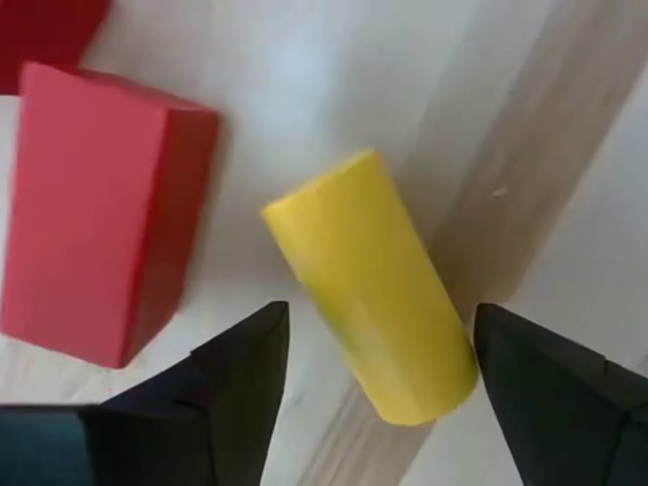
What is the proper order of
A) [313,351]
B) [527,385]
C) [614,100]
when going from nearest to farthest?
[527,385], [614,100], [313,351]

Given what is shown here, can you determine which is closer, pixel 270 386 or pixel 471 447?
pixel 270 386

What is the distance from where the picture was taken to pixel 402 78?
0.347 ft

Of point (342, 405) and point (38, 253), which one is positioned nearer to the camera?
point (38, 253)

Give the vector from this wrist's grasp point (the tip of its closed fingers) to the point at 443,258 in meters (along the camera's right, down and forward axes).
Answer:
(0.017, -0.016, 0.009)

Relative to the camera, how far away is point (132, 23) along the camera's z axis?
107mm

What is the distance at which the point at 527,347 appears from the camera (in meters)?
0.08

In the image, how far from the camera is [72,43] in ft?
0.34

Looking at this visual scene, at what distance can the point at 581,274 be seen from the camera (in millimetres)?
116

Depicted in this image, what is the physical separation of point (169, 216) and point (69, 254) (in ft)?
0.07

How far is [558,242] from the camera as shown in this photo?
114 millimetres

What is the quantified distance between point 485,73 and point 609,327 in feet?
0.26

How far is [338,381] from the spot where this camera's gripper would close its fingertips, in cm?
3.2

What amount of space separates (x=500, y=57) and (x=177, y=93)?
79 mm

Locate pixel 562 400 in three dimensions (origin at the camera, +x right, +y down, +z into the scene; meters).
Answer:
(0.039, 0.026, 0.068)

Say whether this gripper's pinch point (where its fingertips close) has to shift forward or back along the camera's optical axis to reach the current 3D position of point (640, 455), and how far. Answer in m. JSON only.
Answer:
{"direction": "back", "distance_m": 0.056}

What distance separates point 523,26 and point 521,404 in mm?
85

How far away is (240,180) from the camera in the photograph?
4.56 inches

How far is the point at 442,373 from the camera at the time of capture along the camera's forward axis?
9.4 centimetres

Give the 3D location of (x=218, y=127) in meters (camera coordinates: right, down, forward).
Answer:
(-0.027, -0.029, 0.112)

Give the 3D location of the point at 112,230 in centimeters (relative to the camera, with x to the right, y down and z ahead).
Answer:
(-4.3, -0.3, 9.2)

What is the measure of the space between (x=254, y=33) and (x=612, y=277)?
113 mm

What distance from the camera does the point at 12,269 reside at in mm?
95

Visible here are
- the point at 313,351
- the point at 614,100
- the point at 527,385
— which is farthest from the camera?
the point at 313,351

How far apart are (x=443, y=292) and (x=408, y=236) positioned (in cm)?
1.6

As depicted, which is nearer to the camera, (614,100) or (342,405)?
(614,100)

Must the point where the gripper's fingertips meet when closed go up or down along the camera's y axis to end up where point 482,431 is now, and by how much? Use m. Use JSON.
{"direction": "down", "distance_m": 0.038}
